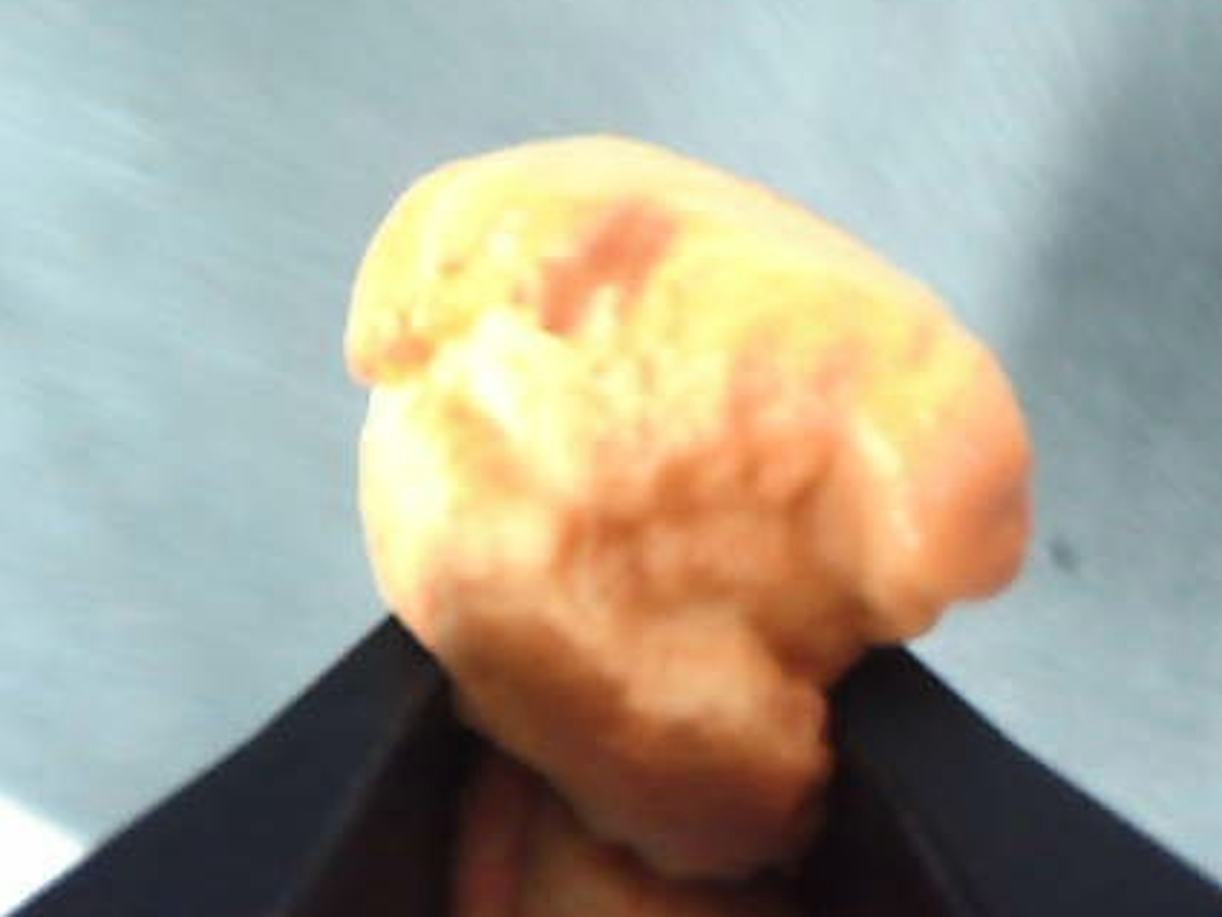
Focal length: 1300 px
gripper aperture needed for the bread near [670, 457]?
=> about 47 millimeters
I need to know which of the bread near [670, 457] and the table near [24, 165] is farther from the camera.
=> the table
